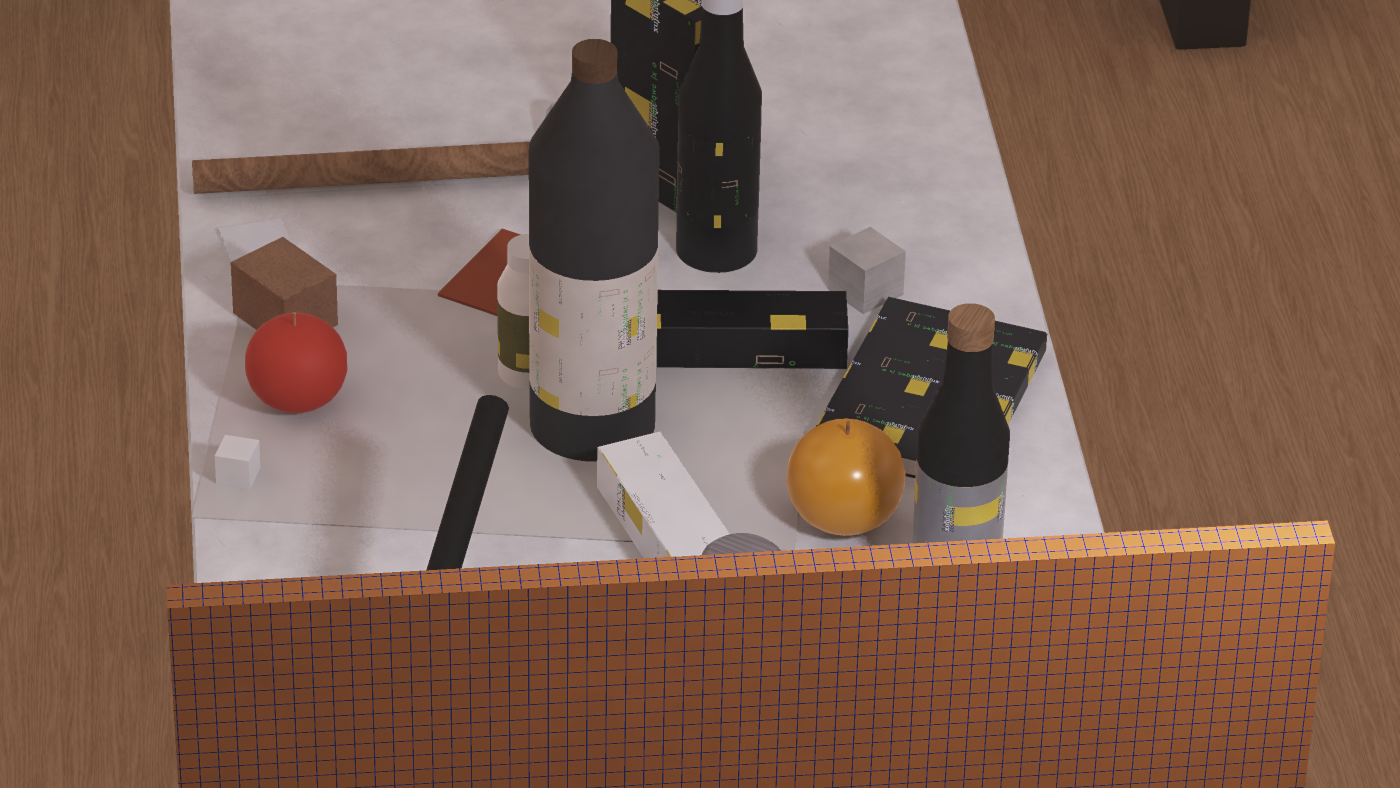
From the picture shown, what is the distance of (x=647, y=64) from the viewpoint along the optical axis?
3585mm

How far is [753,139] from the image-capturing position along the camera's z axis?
3.522m

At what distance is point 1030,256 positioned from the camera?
15.918ft

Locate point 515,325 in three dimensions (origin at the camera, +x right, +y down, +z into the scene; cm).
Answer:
(-12.9, -4.8, 342.9)

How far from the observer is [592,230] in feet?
10.754

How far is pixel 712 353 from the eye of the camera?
3.476m

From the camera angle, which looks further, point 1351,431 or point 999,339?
point 1351,431

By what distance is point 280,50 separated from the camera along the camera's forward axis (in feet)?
12.471

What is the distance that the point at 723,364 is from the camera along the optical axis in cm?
348.2

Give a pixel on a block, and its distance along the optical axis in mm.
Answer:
[237,461], 3353 mm

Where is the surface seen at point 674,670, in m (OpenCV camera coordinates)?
(-0.014, 0.152, 2.700)

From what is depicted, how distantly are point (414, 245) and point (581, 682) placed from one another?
951 mm

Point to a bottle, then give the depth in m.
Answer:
(963, 440), 3.181 m

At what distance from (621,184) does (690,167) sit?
0.276 meters

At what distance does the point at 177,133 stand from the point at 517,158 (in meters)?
0.266

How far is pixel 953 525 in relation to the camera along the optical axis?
3219 millimetres

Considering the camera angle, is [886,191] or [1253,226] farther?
[1253,226]

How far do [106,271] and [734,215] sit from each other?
1393mm

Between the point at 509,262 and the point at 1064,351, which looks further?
the point at 1064,351
